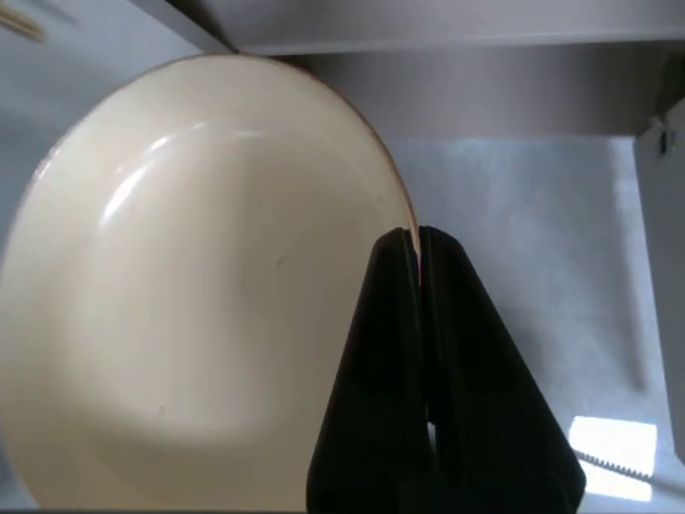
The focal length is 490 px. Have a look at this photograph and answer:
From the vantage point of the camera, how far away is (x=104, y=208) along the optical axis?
187mm

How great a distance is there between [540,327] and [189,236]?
2.123 ft

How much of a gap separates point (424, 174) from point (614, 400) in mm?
438

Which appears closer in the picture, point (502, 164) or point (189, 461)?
point (189, 461)

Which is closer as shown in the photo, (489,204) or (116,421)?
(116,421)

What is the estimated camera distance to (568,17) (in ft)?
1.108

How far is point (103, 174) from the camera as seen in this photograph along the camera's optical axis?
185 mm

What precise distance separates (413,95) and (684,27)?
371mm

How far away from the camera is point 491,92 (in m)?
0.603

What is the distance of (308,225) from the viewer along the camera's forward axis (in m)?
0.169

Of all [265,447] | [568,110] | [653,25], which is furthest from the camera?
[568,110]

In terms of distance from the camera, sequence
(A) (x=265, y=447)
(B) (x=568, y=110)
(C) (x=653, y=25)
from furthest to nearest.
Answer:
(B) (x=568, y=110)
(C) (x=653, y=25)
(A) (x=265, y=447)

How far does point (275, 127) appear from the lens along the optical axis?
0.170 m

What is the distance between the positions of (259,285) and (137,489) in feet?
0.257

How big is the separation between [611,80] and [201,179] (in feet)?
1.831

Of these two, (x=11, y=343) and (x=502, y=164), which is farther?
(x=502, y=164)

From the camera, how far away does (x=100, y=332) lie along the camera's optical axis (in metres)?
0.184

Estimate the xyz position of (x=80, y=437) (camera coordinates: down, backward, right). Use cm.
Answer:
(6.2, -17.3, -8.9)

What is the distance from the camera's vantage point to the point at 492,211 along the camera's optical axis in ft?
2.316

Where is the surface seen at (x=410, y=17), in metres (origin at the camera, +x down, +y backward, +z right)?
(-0.191, -0.380, 0.055)

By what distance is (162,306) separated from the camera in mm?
184

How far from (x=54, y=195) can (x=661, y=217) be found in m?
0.545

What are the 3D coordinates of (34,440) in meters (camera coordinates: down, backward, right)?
(0.060, -0.165, -0.099)
